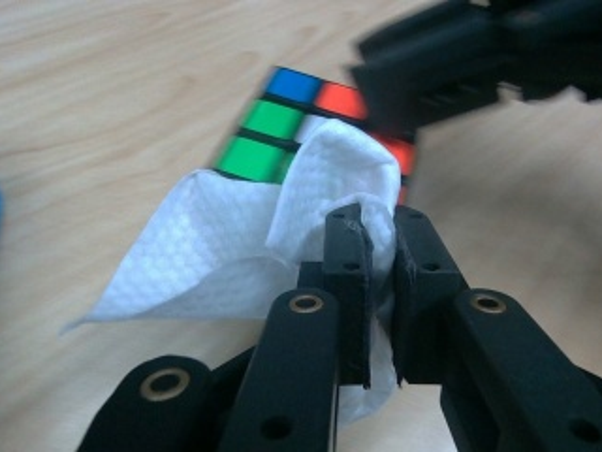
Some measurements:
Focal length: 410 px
Query: Work out how far the spot at pixel column 446, row 353 is from the camera's viewpoint. In millimetres, please.
Result: The camera depth at the spot at pixel column 446, row 353 is 68 mm.
Query: Depth check: which is nearer the camera, the white wipe at column 247, row 234 or the spot at pixel column 55, row 368?
Result: For the white wipe at column 247, row 234 versus the spot at pixel column 55, row 368, closer to the camera is the white wipe at column 247, row 234.
Query: Work out how far the white wipe at column 247, row 234 is from the spot at pixel column 207, row 204. In millimetres, please.
Result: The actual distance between the white wipe at column 247, row 234 and the spot at pixel column 207, row 204 is close to 11 mm.
Query: What's the range from the camera to the spot at pixel column 405, row 59 in millimetres?
Result: The estimated depth of the spot at pixel column 405, row 59 from the camera is 98 mm.
Query: Depth to the spot at pixel column 207, row 204, please. In millimetres, please.
Result: From the lens, the spot at pixel column 207, row 204 is about 91 mm away.
Query: Depth of the spot at pixel column 61, row 326 from the viewer in millimetres?
Result: In this image, the depth of the spot at pixel column 61, row 326 is roughly 146 mm.
Query: How far is the spot at pixel column 55, row 368 from the spot at pixel column 405, row 59 in millimetres?
Result: The straight-line distance between the spot at pixel column 55, row 368 and the spot at pixel column 405, row 59 is 142 mm.
